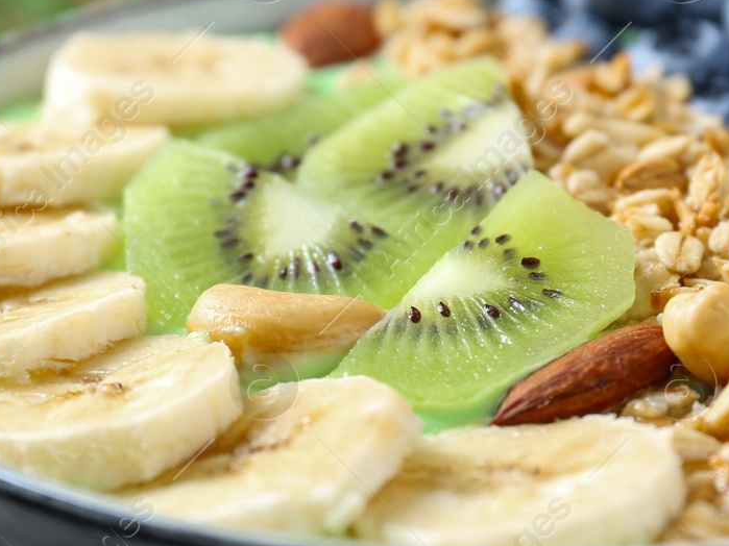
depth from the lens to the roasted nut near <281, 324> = 24.9 centimetres.
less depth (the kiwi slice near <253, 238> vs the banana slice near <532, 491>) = The banana slice.
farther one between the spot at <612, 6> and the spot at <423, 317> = The spot at <612, 6>.
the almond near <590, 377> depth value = 23.9 centimetres.
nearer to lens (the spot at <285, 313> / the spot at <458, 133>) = The spot at <285, 313>.
